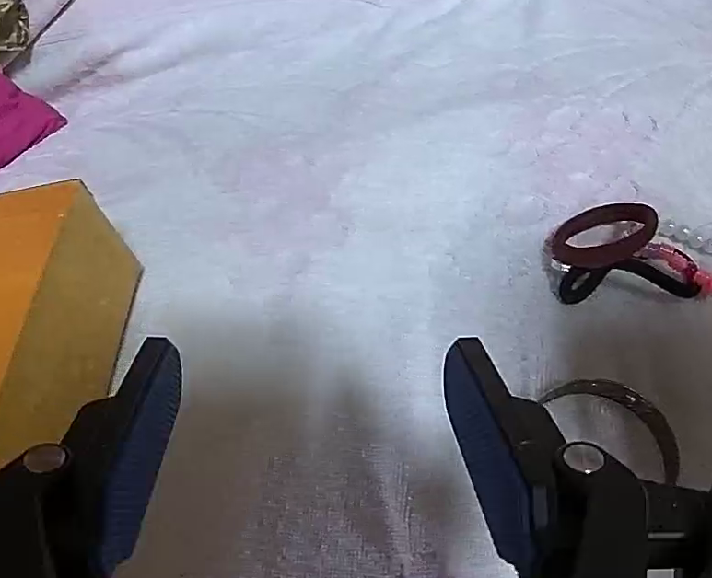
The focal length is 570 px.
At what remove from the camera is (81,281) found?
0.222 metres

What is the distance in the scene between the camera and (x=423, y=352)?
0.746 feet

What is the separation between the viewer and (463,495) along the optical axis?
0.185m

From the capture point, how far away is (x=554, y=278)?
23.7 centimetres

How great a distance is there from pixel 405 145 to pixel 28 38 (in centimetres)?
45.2

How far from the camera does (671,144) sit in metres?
0.272

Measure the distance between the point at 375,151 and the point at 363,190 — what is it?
0.032 m

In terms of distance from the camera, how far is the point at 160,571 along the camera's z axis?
181 millimetres

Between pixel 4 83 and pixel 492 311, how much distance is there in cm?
47.9

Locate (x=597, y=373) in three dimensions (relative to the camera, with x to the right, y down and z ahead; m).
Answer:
(0.093, 0.035, 0.203)

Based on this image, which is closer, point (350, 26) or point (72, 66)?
point (350, 26)

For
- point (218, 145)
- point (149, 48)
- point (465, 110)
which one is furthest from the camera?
point (149, 48)

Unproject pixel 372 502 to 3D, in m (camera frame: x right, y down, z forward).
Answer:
(0.007, 0.076, 0.189)

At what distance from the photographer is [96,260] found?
0.234 metres

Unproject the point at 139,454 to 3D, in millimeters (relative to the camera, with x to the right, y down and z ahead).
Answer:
(-36, 29, 89)

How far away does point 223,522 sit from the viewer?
19.2 cm

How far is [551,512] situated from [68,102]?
0.568 meters

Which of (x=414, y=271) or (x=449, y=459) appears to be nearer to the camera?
(x=449, y=459)

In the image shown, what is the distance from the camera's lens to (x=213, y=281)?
0.893 feet

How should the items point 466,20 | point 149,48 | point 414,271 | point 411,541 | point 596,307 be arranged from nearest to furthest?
point 411,541 < point 596,307 < point 414,271 < point 466,20 < point 149,48

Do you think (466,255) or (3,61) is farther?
(3,61)

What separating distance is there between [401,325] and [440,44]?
254 mm
